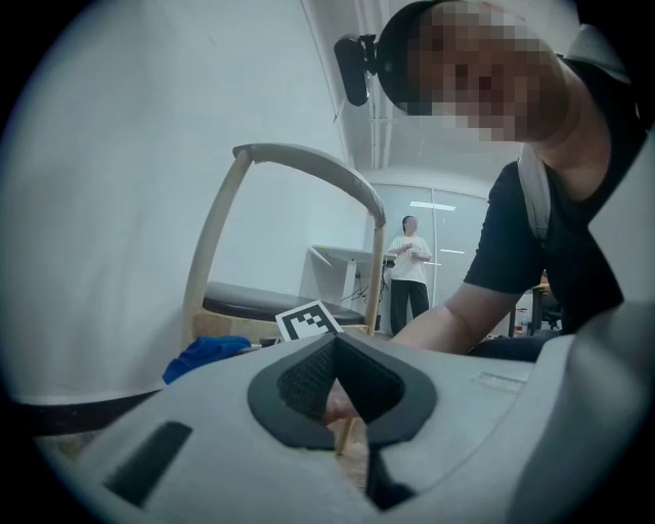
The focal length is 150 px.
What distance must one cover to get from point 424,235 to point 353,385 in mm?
2425

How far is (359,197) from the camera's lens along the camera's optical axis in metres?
0.271

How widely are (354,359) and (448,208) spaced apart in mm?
2796

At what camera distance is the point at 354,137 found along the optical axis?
2.044m

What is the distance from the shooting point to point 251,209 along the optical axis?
556 millimetres

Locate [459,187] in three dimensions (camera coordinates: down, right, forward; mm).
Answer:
(-1226, 2158, 1995)

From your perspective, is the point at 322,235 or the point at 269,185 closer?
the point at 269,185

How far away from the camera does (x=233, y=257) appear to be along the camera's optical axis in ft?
1.659

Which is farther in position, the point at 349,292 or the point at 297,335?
the point at 349,292

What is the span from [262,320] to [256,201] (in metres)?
0.539

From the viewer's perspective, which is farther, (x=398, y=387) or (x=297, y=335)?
(x=297, y=335)

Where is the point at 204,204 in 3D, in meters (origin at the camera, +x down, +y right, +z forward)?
(-0.166, -0.369, 0.363)

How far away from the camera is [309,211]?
1.042 meters

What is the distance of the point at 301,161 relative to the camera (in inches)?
8.43

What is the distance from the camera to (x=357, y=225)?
91.69 inches

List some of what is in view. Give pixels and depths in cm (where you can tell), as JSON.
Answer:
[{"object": "chair seat", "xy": [298, 302]}, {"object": "person", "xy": [409, 267], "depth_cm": 171.9}, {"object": "cloth", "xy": [206, 357], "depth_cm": 14.0}]

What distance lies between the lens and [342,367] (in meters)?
0.094

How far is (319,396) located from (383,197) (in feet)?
8.671
